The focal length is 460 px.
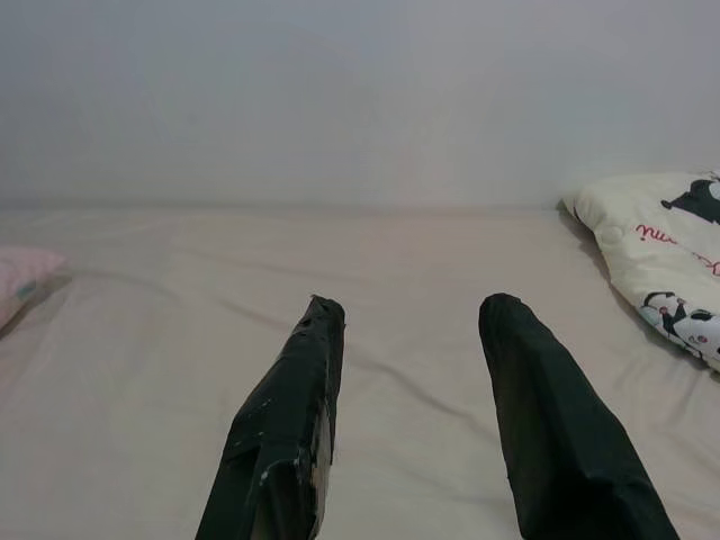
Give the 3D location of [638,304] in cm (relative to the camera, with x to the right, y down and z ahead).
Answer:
(41.8, 5.5, 69.3)

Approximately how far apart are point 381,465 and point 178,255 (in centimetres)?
52.7

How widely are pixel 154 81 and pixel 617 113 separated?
85.8 centimetres

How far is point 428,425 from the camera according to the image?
0.56 meters

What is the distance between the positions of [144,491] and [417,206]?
699mm

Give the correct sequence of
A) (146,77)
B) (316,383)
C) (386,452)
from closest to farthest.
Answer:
1. (316,383)
2. (386,452)
3. (146,77)

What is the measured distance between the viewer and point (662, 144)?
90.3cm

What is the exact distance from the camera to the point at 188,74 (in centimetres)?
81.0

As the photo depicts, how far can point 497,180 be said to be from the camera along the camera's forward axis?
937mm

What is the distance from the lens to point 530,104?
2.788 ft

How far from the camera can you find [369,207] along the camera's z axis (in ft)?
3.16

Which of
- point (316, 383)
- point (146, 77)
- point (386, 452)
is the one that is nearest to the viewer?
point (316, 383)

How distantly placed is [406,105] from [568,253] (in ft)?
1.34

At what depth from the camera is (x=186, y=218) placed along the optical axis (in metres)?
0.91

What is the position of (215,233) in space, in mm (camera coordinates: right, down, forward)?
(-283, -67, 873)

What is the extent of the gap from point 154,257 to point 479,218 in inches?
24.90

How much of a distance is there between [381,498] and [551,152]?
28.60 inches

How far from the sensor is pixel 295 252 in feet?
2.74

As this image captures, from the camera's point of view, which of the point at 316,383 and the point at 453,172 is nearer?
the point at 316,383

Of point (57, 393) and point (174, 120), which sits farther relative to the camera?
point (174, 120)

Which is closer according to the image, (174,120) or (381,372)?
(381,372)

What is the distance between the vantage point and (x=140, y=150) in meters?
0.88

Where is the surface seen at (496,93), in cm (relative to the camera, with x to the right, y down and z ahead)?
(24.4, -32.0, 83.8)
